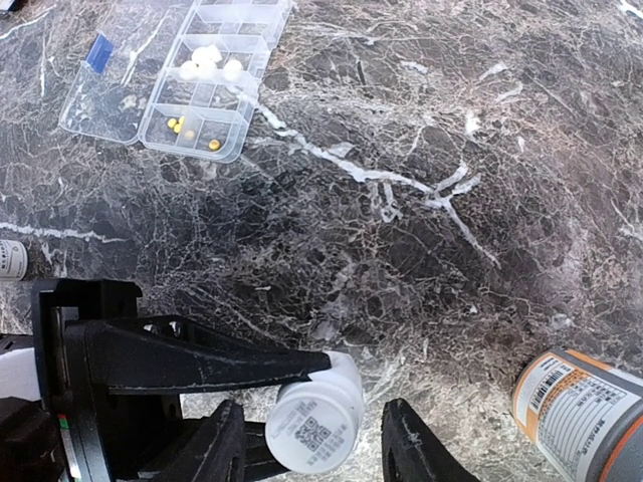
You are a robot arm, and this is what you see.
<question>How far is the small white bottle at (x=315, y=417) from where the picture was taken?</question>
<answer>8.6 centimetres or so.</answer>
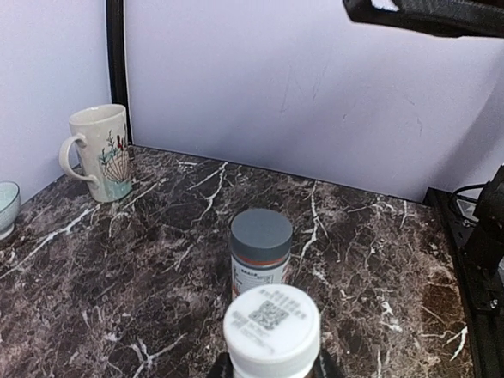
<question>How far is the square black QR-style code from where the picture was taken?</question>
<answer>7.4 centimetres or so.</answer>
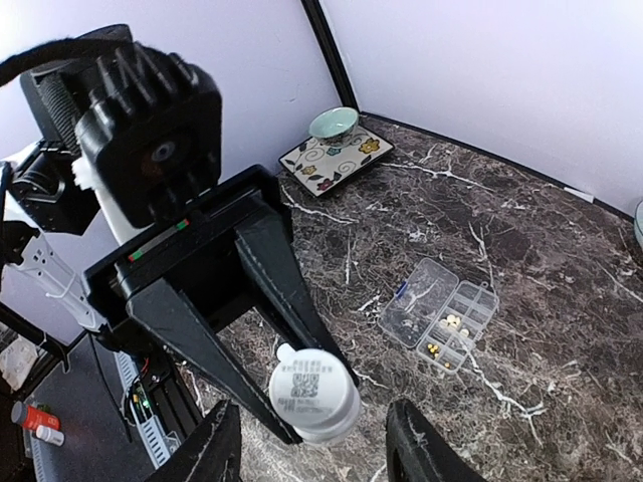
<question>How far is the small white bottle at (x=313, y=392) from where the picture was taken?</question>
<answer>9.7 centimetres or so.</answer>
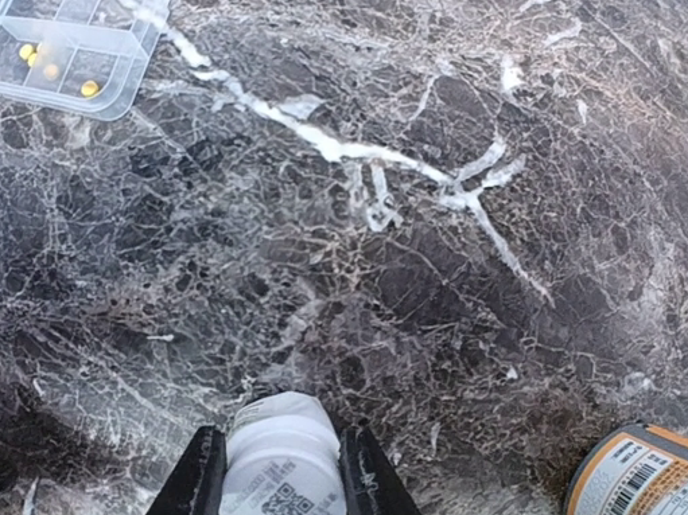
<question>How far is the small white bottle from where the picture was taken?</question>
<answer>7.8 centimetres or so.</answer>
